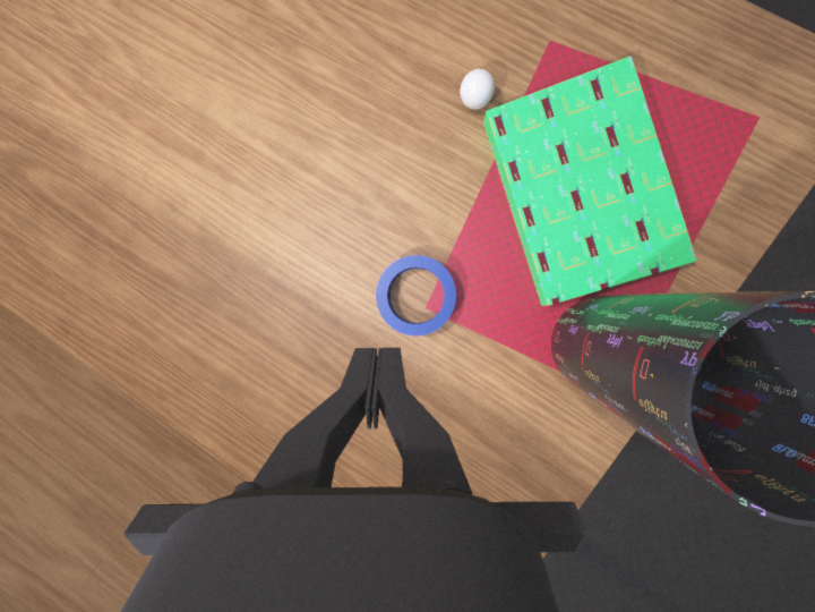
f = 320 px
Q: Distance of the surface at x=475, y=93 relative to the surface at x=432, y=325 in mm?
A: 294
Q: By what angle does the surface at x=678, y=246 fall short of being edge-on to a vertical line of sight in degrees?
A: 90
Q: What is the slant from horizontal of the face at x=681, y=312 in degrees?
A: 90
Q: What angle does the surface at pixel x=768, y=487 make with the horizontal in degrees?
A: 90
